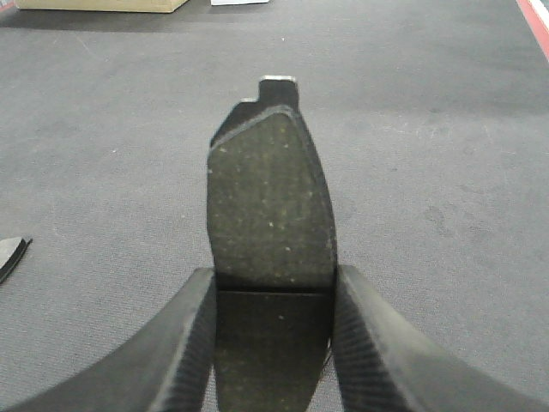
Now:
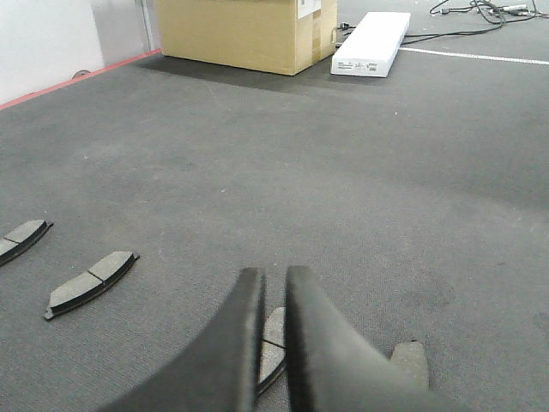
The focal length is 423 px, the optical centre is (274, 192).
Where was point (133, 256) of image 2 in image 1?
[24, 240]
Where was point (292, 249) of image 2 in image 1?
[198, 197]
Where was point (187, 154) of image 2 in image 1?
[67, 118]
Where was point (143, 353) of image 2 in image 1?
[56, 337]
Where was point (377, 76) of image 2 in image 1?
[259, 3]
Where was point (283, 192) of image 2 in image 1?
[180, 141]
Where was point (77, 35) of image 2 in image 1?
out of view
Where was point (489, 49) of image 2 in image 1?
out of view
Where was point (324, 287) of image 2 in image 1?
hidden
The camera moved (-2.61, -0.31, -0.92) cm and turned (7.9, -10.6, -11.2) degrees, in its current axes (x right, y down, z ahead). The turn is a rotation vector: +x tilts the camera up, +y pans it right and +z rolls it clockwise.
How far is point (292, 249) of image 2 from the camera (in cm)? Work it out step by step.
Same point in image 1: (198, 197)
Lens distortion: small
Without the rotation = (198, 197) rotated by (-7.9, 10.6, 11.2) degrees = (271, 248)
Shift in x = 271 − 292 = -21 px
Pixels from centre = 271 − 274 = -3 px
Depth = (focal length × move right − pixels from centre × move ahead) / shift = (423 × (-2.61) − (-3) × (-0.92)) / (-21) = (-1104.03 − 2.76) / (-21) = -1106.79 / (-21) = 52.7 cm
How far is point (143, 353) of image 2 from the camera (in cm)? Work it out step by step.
Same point in image 1: (56, 337)
Lens distortion: small
Without the rotation = (56, 337) rotated by (-7.9, 10.6, 11.2) degrees = (111, 353)
Shift in x = 111 − 143 = -32 px
Pixels from centre = 111 − 274 = -163 px
Depth = (focal length × move right − pixels from centre × move ahead) / shift = (423 × (-2.61) − (-163) × (-0.92)) / (-32) = (-1104.03 − 149.96) / (-32) = -1253.99 / (-32) = 39.2 cm
